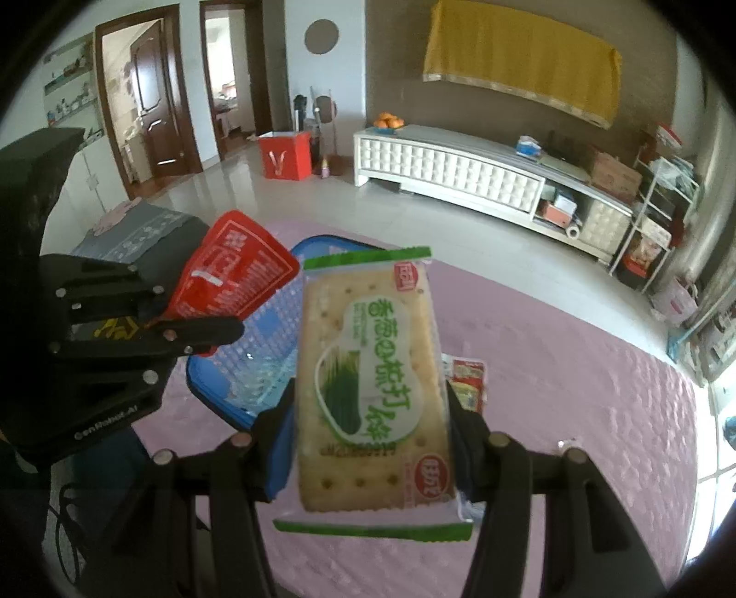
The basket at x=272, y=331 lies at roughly 35 cm from the camera.
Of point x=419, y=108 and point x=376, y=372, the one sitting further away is point x=419, y=108.
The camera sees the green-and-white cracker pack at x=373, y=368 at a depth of 10 cm.
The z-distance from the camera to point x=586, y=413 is 31 cm.
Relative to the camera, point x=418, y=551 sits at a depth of 22 cm.
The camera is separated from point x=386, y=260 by 13 cm.
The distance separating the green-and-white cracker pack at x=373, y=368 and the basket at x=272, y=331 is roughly 29 cm.
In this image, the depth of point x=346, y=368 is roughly 10 cm.
